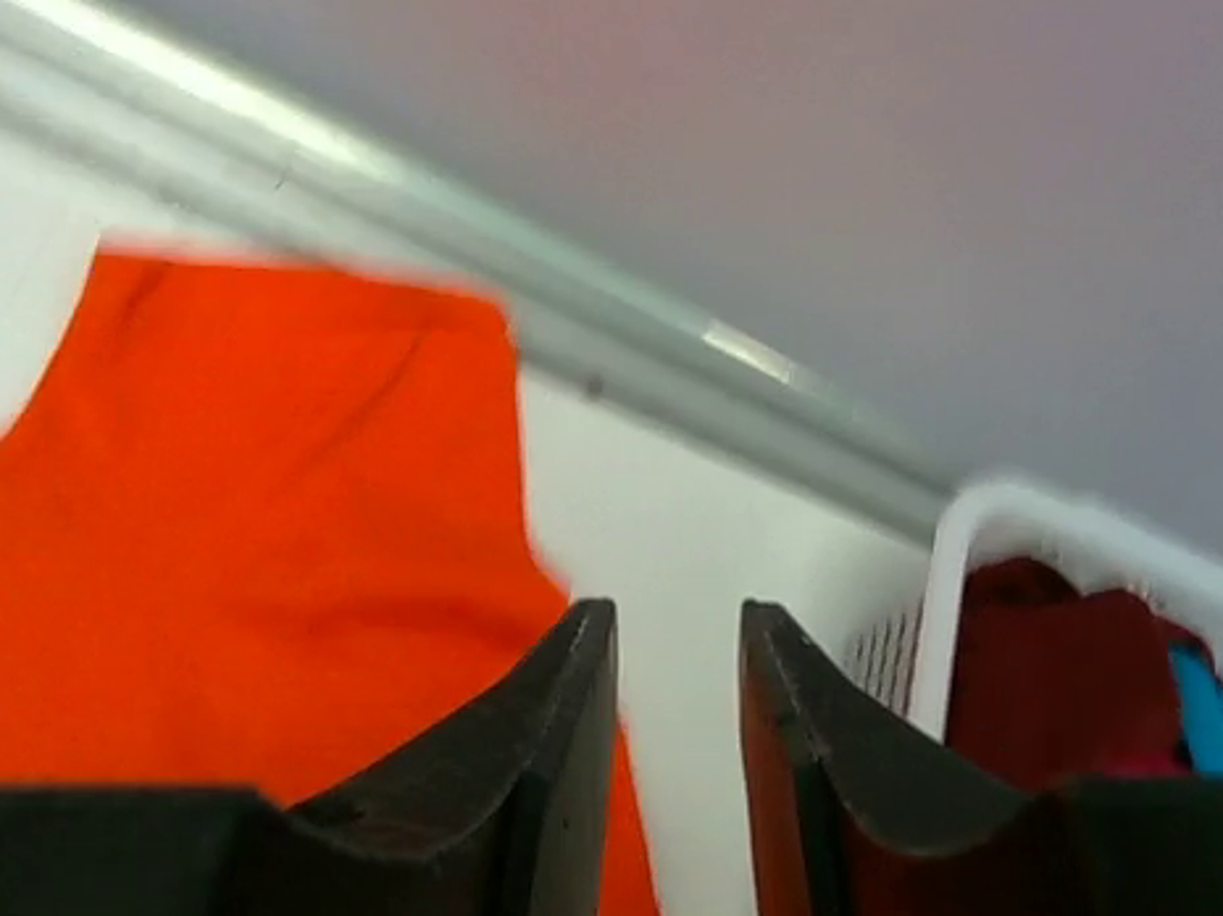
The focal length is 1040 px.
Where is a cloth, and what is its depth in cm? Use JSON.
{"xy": [1061, 672], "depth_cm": 35.3}
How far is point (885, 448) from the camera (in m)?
0.488
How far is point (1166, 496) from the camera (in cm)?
48.1
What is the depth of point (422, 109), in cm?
36.0
